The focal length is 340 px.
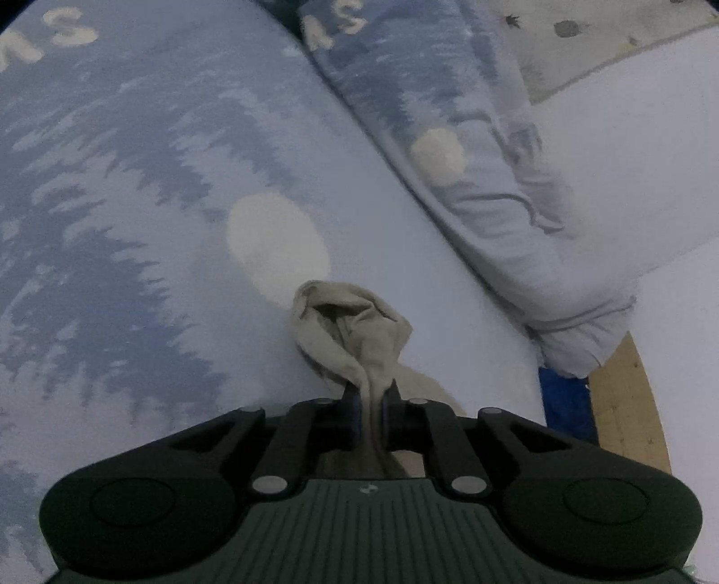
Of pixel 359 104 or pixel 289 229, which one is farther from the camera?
pixel 359 104

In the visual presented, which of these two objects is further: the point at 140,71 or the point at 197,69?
the point at 197,69

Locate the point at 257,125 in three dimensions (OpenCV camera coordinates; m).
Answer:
(-0.084, -0.133, 0.210)

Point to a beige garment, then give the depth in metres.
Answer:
(355, 324), 0.164 metres

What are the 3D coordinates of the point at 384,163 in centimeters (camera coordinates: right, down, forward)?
(1.6, -18.1, 39.7)

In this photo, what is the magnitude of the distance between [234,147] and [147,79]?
7.9 cm

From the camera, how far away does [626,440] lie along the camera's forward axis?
906 mm

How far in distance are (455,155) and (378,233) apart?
0.659 feet

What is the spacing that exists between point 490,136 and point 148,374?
52.9cm

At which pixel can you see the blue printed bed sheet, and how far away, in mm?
(135, 202), 117 mm

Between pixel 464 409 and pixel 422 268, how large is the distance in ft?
0.51

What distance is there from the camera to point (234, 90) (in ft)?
0.66

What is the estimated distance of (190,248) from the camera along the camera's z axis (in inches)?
5.37

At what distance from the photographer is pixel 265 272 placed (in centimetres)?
17.0

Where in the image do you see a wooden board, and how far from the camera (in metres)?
(629, 404), 0.973 metres

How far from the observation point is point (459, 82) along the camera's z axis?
36.7cm

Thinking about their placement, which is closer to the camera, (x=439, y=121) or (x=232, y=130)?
(x=232, y=130)

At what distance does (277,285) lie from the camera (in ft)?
0.57

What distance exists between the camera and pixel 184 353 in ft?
0.39

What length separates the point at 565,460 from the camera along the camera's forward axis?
2.46 inches
